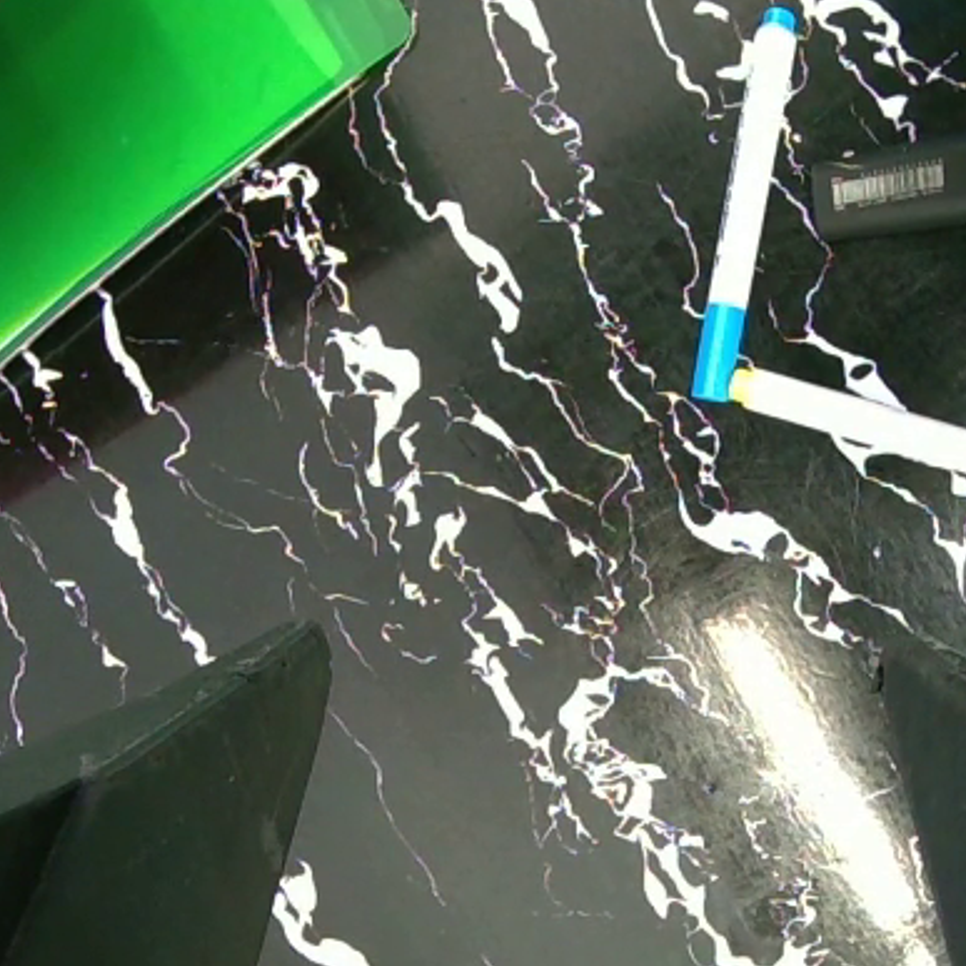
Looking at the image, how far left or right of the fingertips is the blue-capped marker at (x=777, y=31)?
My estimate is 5.0 cm right.
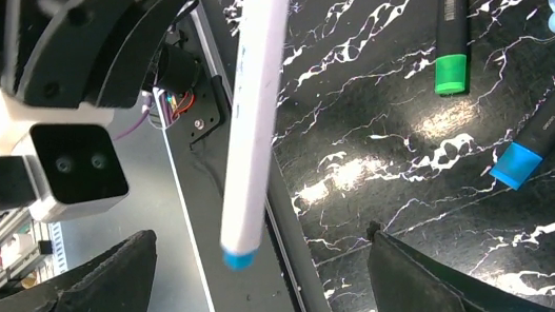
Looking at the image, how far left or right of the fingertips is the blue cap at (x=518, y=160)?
My estimate is 21.3 cm right.
